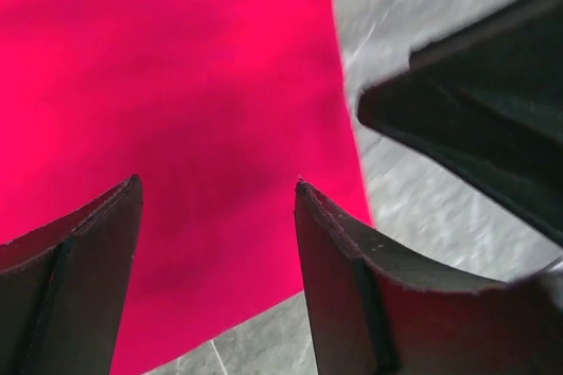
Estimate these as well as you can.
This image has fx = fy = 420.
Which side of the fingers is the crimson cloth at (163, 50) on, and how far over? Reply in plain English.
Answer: Lining my fingers up with the crimson cloth at (163, 50) takes a sideways move of 2.9 cm left.
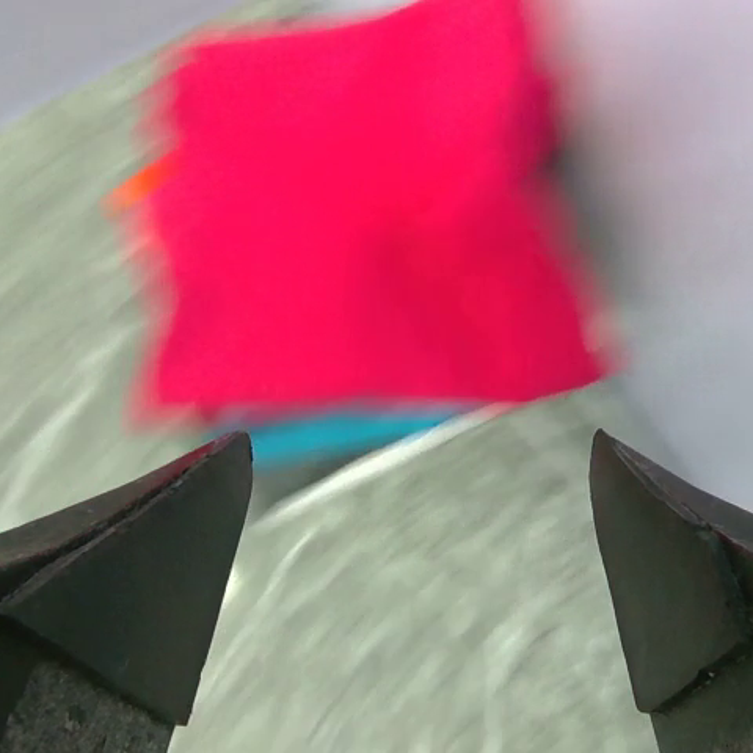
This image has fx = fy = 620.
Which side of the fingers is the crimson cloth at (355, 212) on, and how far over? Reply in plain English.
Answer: Lining my fingers up with the crimson cloth at (355, 212) takes a sideways move of 3.9 cm left.
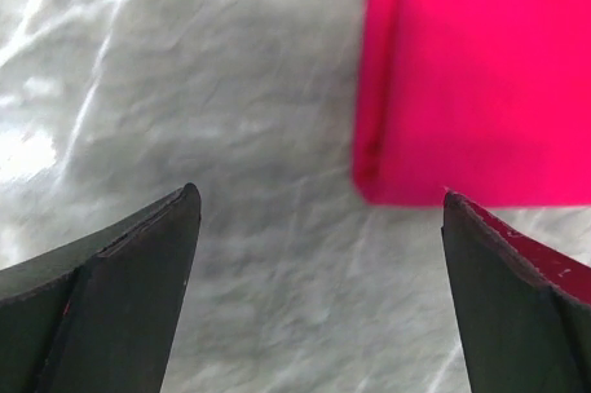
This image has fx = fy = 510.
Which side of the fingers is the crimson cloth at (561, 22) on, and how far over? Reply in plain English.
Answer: Lining my fingers up with the crimson cloth at (561, 22) takes a sideways move of 9.2 cm right.
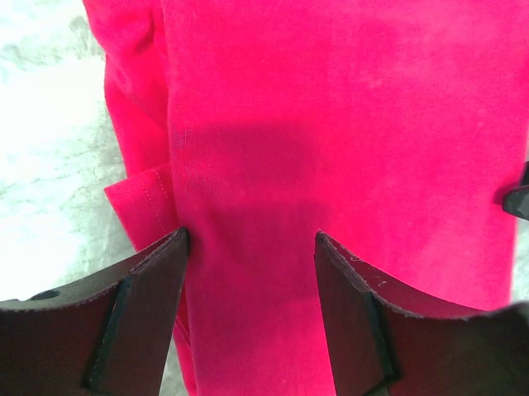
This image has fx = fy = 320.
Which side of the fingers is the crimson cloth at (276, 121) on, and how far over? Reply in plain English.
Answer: Lining my fingers up with the crimson cloth at (276, 121) takes a sideways move of 1.1 cm right.
